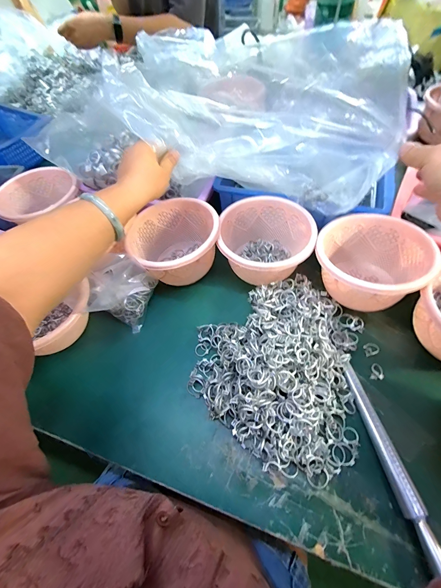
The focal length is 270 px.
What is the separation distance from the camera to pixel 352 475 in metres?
0.30

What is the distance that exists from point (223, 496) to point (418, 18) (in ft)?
8.10

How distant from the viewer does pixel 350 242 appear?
17.30 inches

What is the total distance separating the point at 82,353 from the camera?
0.40m

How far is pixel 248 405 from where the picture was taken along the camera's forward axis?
0.32 m

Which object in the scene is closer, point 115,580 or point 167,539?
point 115,580

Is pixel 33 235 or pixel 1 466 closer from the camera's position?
pixel 1 466

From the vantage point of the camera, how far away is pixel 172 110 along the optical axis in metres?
0.39

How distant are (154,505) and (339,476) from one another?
205mm

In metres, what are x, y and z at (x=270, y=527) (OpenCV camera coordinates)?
(0.053, 0.247, 0.283)

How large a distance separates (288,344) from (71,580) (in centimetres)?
27.6

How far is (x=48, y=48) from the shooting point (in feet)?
3.32

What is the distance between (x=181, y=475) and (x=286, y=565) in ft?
0.86

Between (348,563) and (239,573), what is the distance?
132 mm

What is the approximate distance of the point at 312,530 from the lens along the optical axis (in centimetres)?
27.9

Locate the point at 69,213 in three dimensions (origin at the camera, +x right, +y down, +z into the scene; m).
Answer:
(-0.165, -0.088, 0.292)

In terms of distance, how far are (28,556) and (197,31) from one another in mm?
968

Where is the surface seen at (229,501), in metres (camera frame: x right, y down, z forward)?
(0.010, 0.230, 0.297)

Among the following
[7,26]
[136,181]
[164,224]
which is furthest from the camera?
[7,26]

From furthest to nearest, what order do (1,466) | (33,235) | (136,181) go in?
(136,181), (33,235), (1,466)

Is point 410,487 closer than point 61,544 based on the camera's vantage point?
No

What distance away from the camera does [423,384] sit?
33.9 centimetres

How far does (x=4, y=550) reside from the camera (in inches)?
6.37
